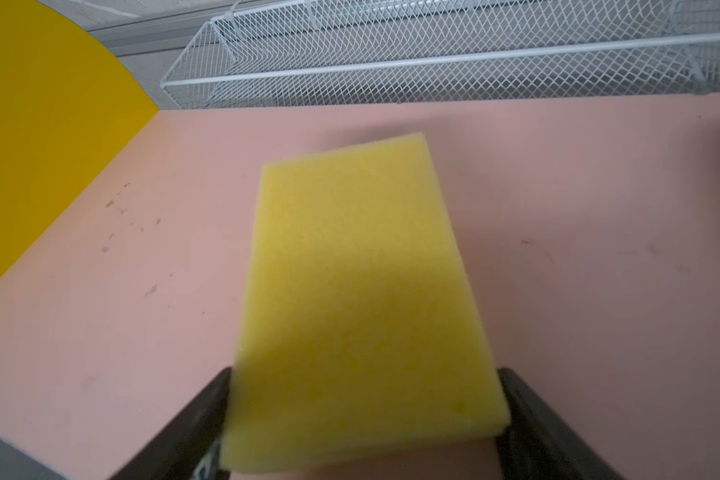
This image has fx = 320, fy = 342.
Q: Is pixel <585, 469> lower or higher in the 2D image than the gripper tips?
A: lower
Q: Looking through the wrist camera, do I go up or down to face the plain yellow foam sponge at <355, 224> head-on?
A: up
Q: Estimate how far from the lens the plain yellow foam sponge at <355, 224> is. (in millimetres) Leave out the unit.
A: 99
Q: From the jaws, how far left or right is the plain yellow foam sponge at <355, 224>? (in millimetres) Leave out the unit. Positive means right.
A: -6
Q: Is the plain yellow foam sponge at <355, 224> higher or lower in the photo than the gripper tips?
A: higher
